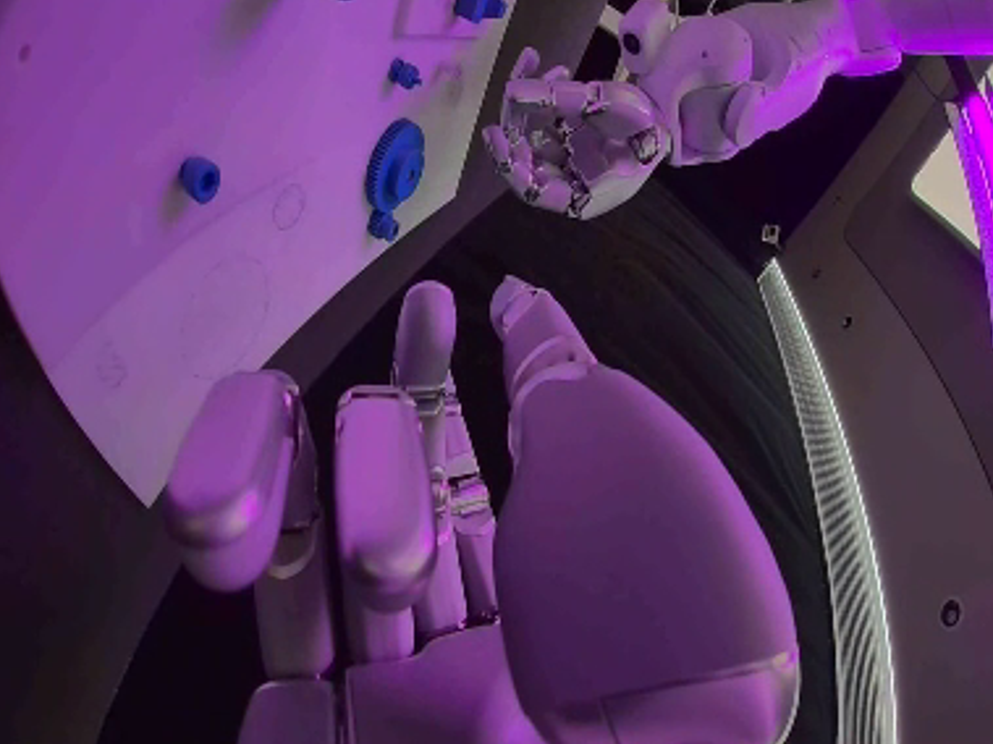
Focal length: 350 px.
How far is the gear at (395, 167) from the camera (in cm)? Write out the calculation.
Real size: about 6.1 cm
Edges: (380, 214), (410, 122)
Size in pixels = sqrt((410 - 380)^2 + (214 - 122)^2) = 97 px
Distance = focal length * real size / size in pixels = 350 * 6.1 / 97 = 22.0 cm
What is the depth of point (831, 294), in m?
1.658
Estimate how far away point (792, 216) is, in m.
2.210
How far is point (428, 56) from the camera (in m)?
0.201
